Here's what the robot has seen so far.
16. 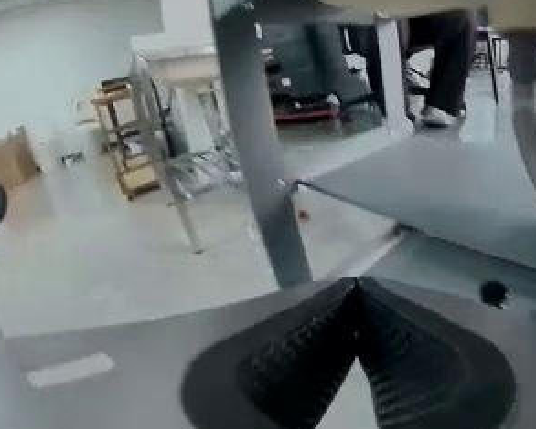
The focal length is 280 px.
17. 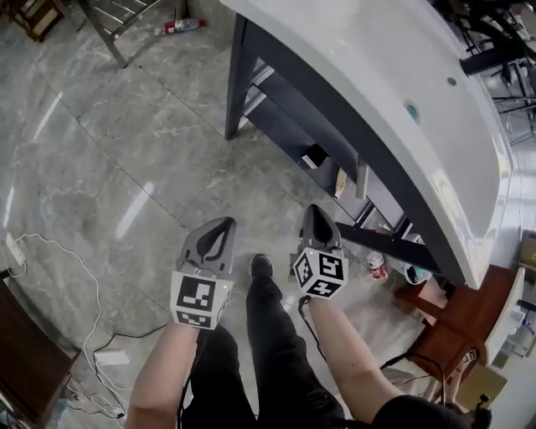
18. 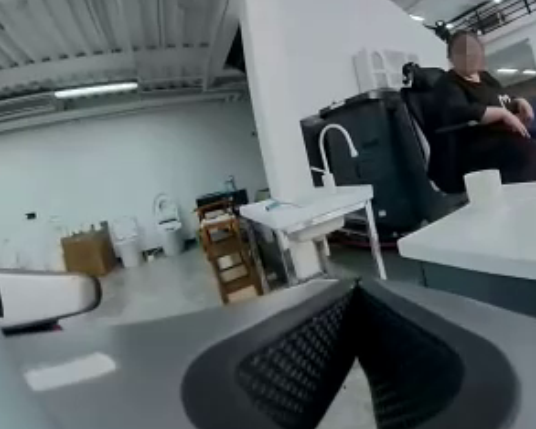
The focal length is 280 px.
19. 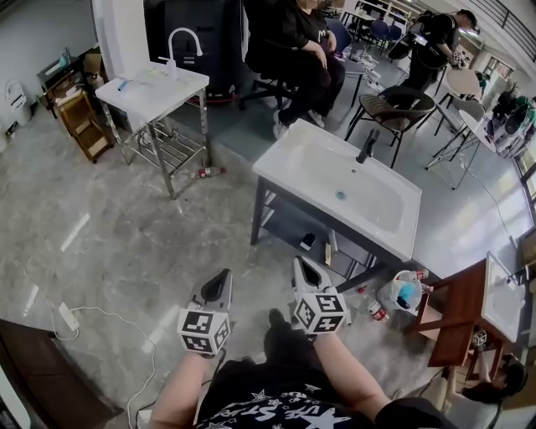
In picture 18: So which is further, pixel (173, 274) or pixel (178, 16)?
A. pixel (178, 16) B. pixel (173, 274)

B

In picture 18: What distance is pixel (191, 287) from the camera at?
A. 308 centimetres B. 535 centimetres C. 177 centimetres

A

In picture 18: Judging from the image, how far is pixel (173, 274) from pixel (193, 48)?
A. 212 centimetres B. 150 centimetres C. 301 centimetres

C

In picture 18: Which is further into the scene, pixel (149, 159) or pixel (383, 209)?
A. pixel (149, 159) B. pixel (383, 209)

A

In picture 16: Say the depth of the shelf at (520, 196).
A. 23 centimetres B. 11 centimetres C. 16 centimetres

A

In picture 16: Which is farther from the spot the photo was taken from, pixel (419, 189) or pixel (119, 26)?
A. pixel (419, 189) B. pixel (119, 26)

B

